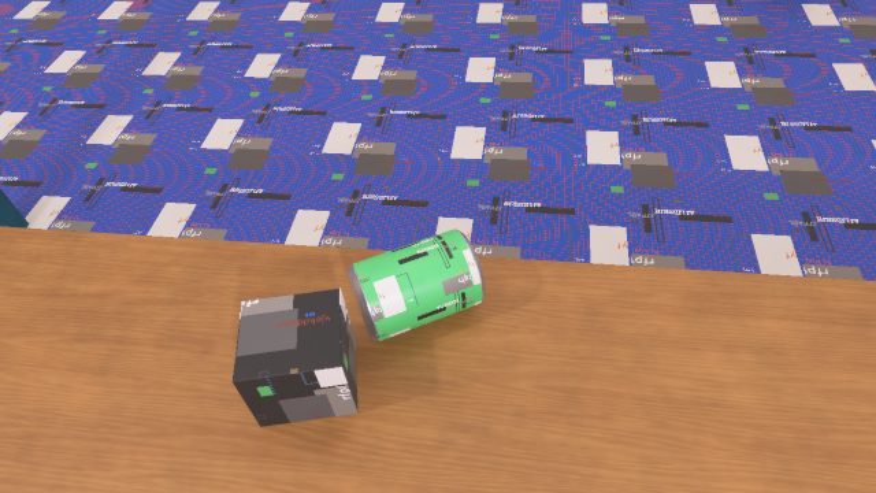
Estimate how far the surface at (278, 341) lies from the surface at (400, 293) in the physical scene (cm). 10.8 cm
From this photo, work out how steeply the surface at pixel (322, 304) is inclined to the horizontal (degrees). 0°
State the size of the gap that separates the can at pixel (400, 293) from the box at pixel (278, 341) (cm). 1.3 cm
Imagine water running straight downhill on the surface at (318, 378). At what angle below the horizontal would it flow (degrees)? 90°
